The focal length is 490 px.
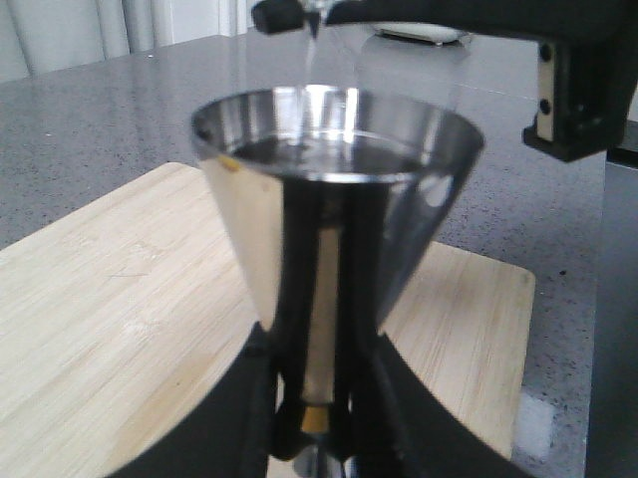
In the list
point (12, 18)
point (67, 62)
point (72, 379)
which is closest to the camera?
point (72, 379)

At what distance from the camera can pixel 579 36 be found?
0.11m

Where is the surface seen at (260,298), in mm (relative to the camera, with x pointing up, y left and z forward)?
(-13, 10, 83)

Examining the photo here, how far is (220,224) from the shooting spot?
31.8 centimetres

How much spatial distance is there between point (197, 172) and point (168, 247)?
9.8cm

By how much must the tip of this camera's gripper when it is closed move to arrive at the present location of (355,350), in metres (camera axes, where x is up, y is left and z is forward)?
(0.010, -0.007, -0.031)

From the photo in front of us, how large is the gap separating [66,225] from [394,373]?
0.28 meters

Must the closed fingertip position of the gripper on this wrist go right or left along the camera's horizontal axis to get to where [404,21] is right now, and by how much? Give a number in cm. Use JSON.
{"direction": "right", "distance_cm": 1.8}

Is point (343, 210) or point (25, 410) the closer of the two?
point (343, 210)

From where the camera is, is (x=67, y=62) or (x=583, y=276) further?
(x=67, y=62)

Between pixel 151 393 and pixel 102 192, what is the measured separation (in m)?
0.22

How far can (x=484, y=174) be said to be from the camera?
1.506ft

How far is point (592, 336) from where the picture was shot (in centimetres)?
28.1

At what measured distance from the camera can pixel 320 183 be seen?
0.06 m

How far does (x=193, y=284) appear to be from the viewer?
26.6cm

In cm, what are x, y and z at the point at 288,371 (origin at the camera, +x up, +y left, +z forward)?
(-2.8, 0.6, 8.9)

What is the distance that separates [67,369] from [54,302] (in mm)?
48

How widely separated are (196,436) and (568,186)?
1.510 ft

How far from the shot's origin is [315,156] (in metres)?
0.10

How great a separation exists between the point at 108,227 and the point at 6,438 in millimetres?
144

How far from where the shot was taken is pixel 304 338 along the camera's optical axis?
0.08 m

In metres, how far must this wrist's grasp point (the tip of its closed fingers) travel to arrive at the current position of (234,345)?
0.12

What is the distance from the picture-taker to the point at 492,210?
40.2cm

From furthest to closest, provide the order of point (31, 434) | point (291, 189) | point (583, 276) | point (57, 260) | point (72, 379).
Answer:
point (583, 276) > point (57, 260) > point (72, 379) > point (31, 434) > point (291, 189)

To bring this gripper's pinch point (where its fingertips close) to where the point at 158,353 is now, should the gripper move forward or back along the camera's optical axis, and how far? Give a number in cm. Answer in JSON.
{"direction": "forward", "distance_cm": 10.8}

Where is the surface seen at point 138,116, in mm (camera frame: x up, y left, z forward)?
(107, 189, 515)

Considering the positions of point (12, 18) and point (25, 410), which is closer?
point (25, 410)
